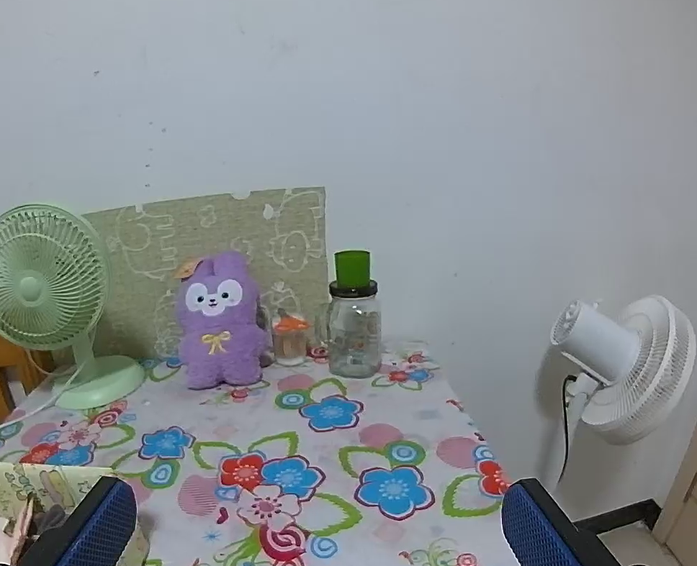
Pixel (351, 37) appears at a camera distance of 68 cm.
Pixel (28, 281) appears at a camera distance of 48 cm.
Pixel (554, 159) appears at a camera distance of 77 cm.
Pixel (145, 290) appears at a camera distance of 74 cm.
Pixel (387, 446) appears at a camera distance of 49 cm.
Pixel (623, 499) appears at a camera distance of 105 cm.
